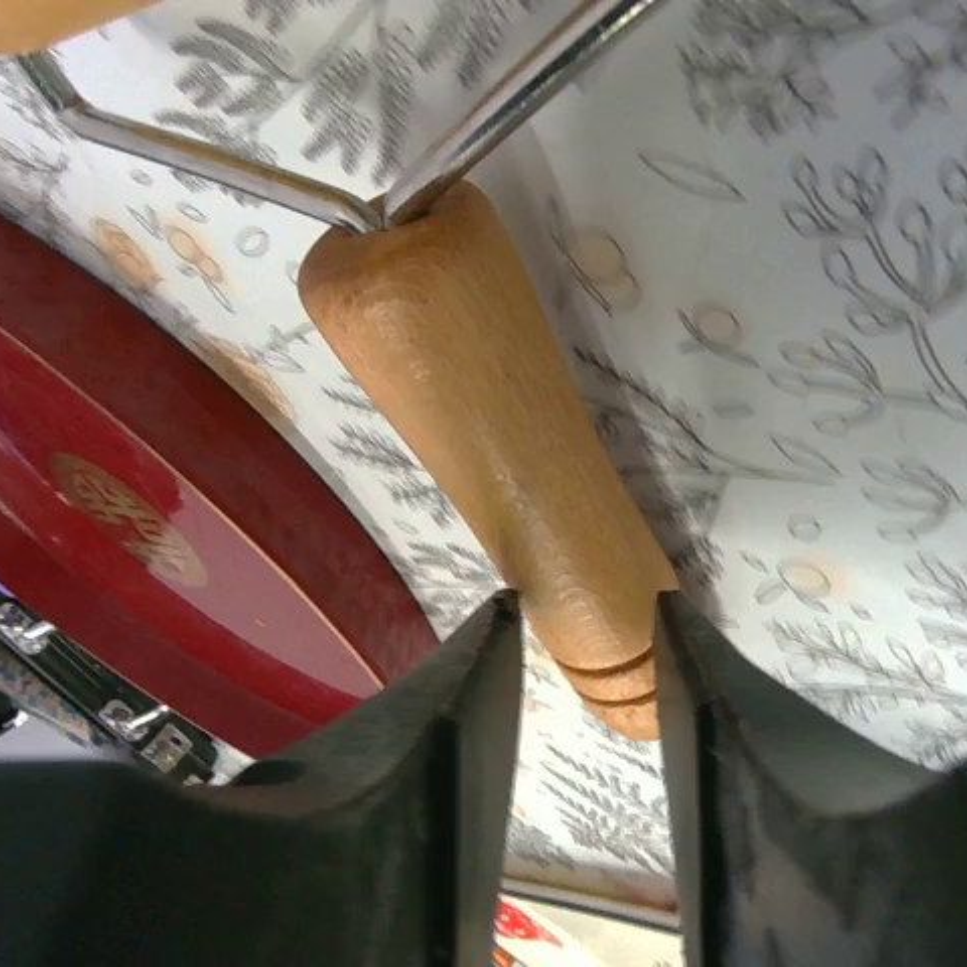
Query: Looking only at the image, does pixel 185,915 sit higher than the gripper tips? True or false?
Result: False.
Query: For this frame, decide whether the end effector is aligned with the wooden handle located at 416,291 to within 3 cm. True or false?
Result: False.
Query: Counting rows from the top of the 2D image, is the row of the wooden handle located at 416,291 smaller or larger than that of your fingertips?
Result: Smaller.
